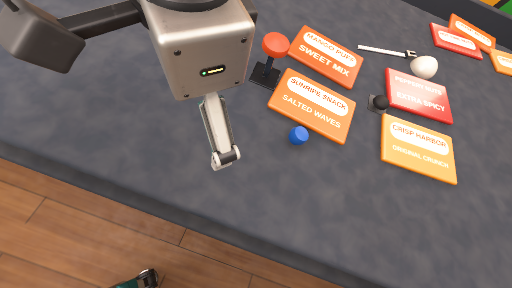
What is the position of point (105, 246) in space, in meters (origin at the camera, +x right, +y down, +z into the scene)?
(-0.727, 0.495, 0.956)

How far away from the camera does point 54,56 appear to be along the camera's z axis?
0.10 m

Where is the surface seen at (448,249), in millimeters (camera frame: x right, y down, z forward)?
(429, 235, 441)

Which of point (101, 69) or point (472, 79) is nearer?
point (101, 69)

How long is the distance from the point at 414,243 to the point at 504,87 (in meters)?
0.73

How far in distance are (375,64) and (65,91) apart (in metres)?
0.80

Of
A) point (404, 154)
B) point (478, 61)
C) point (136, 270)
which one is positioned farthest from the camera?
point (136, 270)

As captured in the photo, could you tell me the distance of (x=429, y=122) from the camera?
0.57 meters

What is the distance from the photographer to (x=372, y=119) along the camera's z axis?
1.753ft

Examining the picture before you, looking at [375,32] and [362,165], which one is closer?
[362,165]

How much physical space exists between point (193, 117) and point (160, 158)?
4.38 inches

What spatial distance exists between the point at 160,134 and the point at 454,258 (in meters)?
0.69

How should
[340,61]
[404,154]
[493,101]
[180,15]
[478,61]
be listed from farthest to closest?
[478,61]
[493,101]
[340,61]
[404,154]
[180,15]

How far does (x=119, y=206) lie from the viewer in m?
1.03

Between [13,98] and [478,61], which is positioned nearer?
[13,98]

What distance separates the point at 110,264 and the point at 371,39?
4.715ft

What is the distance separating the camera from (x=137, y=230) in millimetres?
1004

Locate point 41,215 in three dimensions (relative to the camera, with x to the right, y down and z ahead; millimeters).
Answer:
(-1032, 344, 952)

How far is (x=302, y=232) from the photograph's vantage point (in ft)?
1.30

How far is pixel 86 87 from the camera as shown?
0.42m

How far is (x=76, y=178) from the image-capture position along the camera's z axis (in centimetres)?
40.7

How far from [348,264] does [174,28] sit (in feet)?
1.54

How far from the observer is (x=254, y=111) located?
0.47 m
